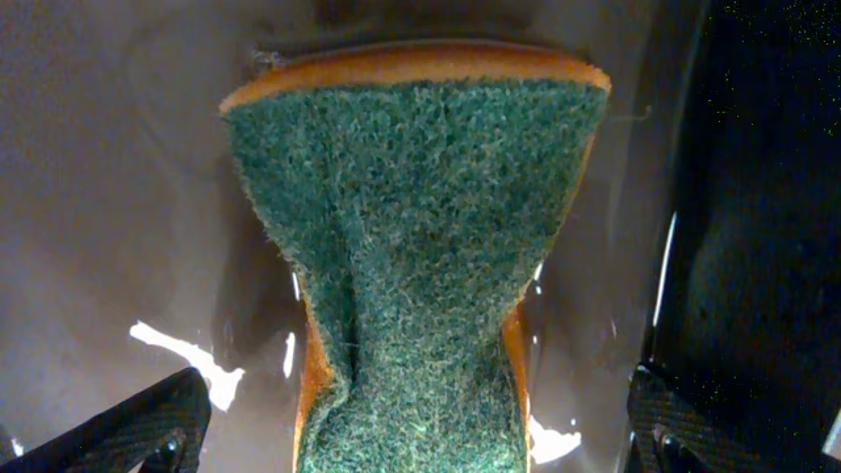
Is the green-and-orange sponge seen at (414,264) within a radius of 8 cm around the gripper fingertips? Yes.
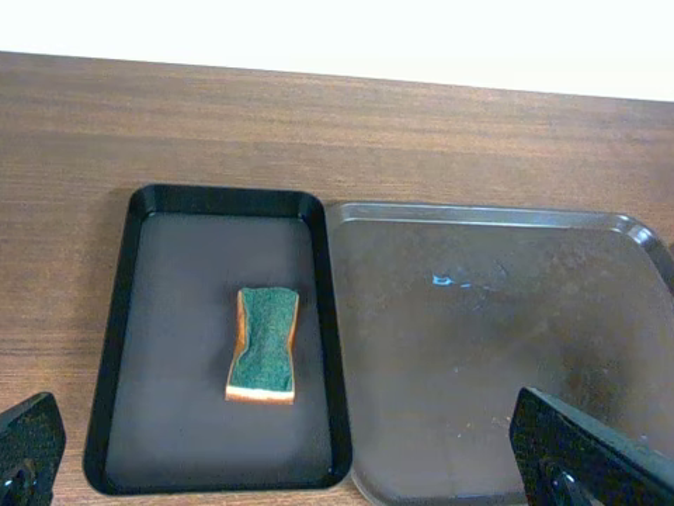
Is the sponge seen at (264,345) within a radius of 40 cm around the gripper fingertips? Yes.
